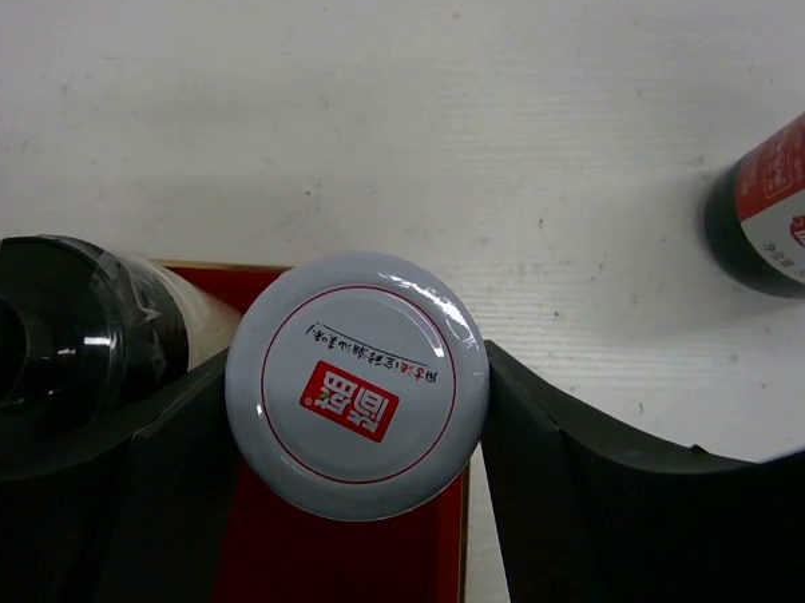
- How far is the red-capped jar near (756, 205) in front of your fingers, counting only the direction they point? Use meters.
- I'd say 0.061 meters.
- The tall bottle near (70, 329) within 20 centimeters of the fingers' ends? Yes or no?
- Yes.
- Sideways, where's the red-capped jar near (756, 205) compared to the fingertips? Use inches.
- About 5.6 inches to the right.
